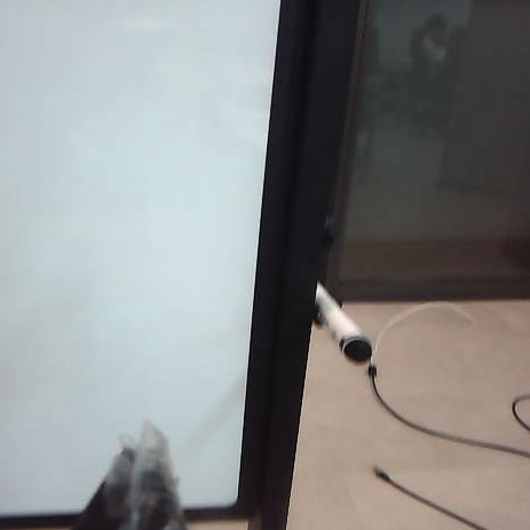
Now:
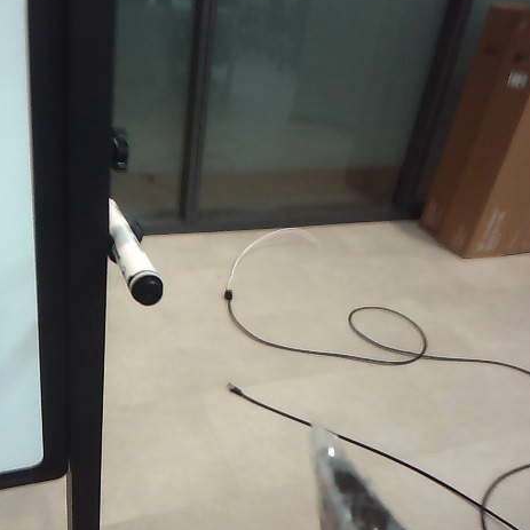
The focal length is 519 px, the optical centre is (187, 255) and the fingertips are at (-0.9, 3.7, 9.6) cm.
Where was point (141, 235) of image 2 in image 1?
[340, 304]
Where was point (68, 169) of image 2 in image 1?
[287, 251]
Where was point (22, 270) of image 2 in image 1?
[238, 331]
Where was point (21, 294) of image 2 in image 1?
[232, 350]
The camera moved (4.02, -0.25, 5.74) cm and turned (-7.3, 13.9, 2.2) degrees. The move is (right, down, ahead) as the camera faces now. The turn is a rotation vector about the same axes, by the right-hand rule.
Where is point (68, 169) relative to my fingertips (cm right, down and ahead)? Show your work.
Same point in image 1: (287, 251)
Lens distortion: small
Without the rotation = (287, 251) rotated by (7.3, -13.9, -2.2) degrees = (159, 183)
Shift in x = 159 - 68 = 91 px
Pixels from centre = 159 - 187 = -28 px
Depth = (focal length * move right - pixels from centre * move ahead) / shift = (519 * 4.02 - (-28) * 5.74) / 91 = (2086.38 - (-160.72)) / 91 = 2247.1 / 91 = 24.7 cm
Right of the camera = (x - centre x) * depth / focal length = (68 - 187) * 24.7 / 519 = -5.7 cm
Down from the camera = (y - centre y) * depth / focal length = (169 - 255) * 24.7 / 519 = -4.1 cm
From the fingertips = (right, down, depth) - fingertips = (-5.7, -4.1, 24.7) - (-0.9, 3.7, 9.6) = (-4.8, -7.8, 15.1) cm
Between the fingers? no
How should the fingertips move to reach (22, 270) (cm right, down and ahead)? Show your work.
Same point in image 1: (238, 331)
Lens distortion: small
Without the rotation = (238, 331) rotated by (7.3, -13.9, -2.2) degrees = (113, 265)
Shift in x = 113 - 22 = 91 px
Pixels from centre = 113 - 187 = -74 px
Depth = (focal length * move right - pixels from centre * move ahead) / shift = (519 * 4.02 - (-74) * 5.74) / 91 = (2086.38 - (-424.76)) / 91 = 2511.14 / 91 = 27.6 cm
Right of the camera = (x - centre x) * depth / focal length = (22 - 187) * 27.6 / 519 = -8.8 cm
Down from the camera = (y - centre y) * depth / focal length = (270 - 255) * 27.6 / 519 = 0.8 cm
From the fingertips = (right, down, depth) - fingertips = (-8.8, 0.8, 27.6) - (-0.9, 3.7, 9.6) = (-7.9, -2.9, 18.0) cm
Between the fingers? no
